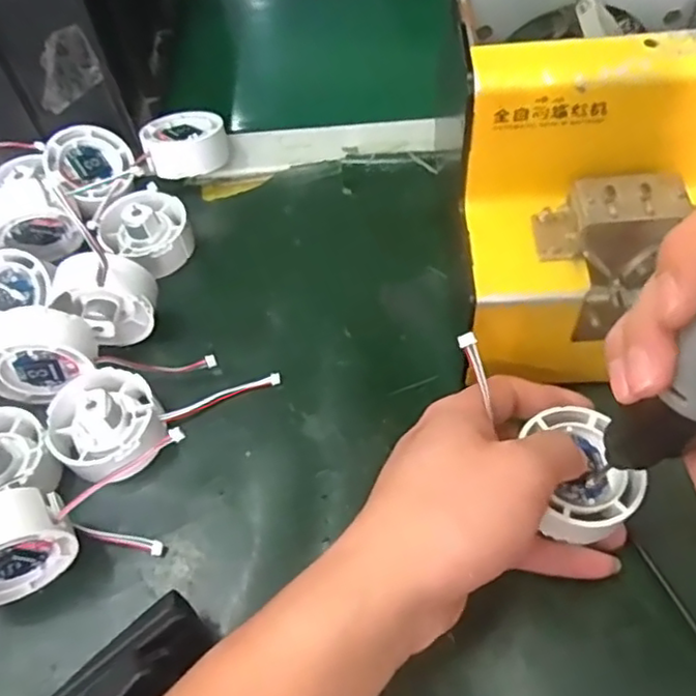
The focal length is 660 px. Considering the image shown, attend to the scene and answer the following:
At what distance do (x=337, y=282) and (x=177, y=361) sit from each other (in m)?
0.103

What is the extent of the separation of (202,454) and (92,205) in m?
0.186

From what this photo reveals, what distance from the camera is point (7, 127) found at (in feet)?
1.450

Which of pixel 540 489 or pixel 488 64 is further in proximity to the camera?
pixel 488 64

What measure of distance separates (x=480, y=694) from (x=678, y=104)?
0.810ft

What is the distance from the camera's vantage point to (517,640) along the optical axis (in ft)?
0.910

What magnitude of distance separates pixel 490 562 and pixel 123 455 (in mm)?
188

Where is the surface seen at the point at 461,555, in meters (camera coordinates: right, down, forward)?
(0.037, 0.067, 0.215)

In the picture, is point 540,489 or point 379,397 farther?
point 379,397

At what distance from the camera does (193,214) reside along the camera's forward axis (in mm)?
438

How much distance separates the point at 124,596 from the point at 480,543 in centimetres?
18.1

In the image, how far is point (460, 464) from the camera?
23.3 centimetres

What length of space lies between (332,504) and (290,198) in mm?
215

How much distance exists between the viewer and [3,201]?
0.407 m

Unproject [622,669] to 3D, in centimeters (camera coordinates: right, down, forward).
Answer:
(11.2, 13.1, 27.0)

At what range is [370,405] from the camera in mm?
345

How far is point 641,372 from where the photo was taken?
0.635ft

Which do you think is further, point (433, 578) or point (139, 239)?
point (139, 239)

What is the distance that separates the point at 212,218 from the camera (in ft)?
1.444

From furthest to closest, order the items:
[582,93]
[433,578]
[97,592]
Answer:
[97,592] → [582,93] → [433,578]

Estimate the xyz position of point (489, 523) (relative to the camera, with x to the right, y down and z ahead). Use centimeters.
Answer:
(4.6, 5.8, 21.8)

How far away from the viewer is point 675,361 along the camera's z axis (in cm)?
19.2

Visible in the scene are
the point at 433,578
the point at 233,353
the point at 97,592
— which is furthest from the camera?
the point at 233,353
